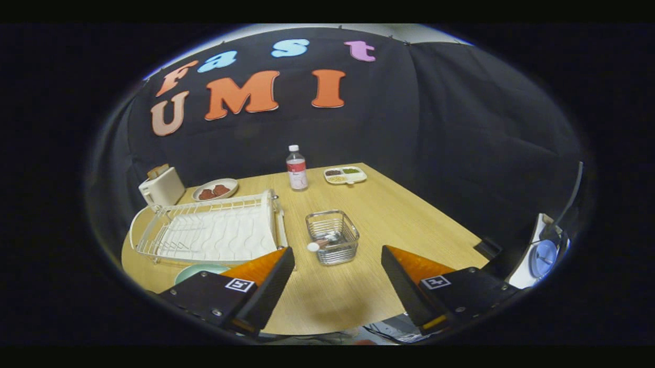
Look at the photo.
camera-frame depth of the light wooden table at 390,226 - 36.4 centimeters.
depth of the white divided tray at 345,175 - 63.5 centimeters.
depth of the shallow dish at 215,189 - 55.9 centimeters.
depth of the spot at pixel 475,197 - 55.1 centimeters.
